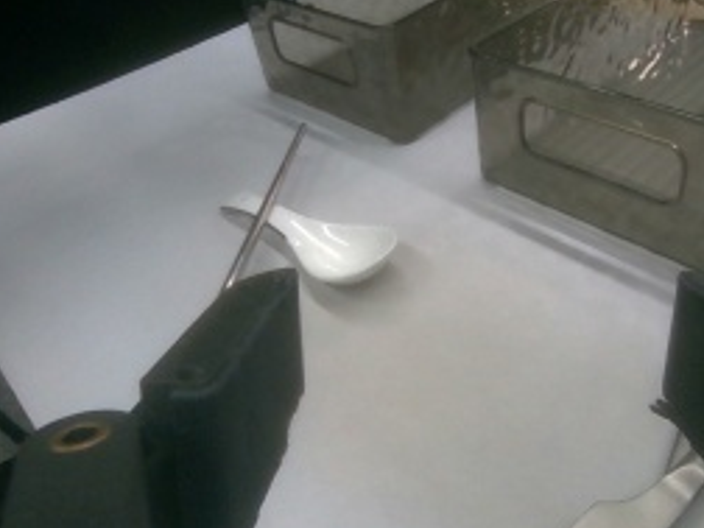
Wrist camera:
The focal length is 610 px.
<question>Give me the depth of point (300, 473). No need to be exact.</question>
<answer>Estimated at 0.23 m.</answer>
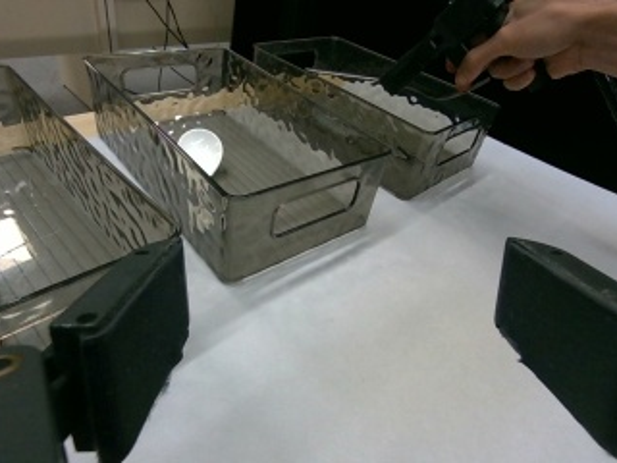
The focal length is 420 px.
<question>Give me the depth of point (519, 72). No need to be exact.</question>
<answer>Estimated at 0.37 m.</answer>
